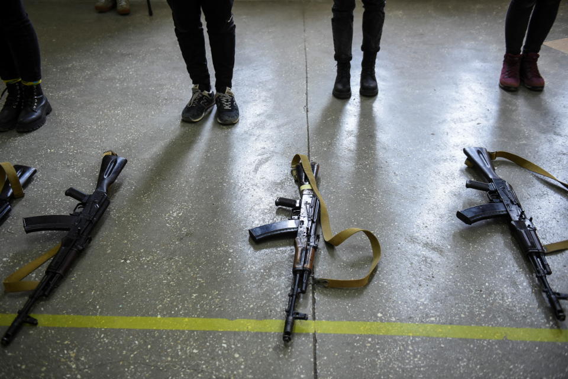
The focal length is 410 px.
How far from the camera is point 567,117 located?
105 inches

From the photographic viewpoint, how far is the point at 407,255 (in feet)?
5.84

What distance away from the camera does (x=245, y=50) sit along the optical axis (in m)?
3.63

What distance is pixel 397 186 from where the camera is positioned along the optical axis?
85.1 inches

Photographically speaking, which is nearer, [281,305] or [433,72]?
[281,305]

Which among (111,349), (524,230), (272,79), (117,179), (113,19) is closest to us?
(111,349)

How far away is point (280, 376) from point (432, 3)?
4.43 m

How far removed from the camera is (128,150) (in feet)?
8.09

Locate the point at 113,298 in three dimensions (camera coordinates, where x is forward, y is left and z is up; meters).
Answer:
(1.61, 0.67, -0.43)

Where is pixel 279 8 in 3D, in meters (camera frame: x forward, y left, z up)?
(4.48, 0.05, 1.99)

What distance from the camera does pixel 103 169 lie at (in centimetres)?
212

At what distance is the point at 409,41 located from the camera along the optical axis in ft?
12.2

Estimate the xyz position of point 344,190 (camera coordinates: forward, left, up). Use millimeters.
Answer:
(2135, -315, -5)

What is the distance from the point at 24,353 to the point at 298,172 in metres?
1.39

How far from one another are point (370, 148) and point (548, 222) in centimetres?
98

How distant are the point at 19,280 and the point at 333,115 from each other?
1.98 meters

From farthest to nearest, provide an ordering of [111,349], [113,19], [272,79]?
[113,19] → [272,79] → [111,349]

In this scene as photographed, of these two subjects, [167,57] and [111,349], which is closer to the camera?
[111,349]

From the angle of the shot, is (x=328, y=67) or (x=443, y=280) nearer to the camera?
(x=443, y=280)

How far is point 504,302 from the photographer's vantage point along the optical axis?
1.58 metres

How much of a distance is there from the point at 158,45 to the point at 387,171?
2.57m

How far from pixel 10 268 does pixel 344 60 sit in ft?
7.50

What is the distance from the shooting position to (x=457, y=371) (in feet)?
4.50
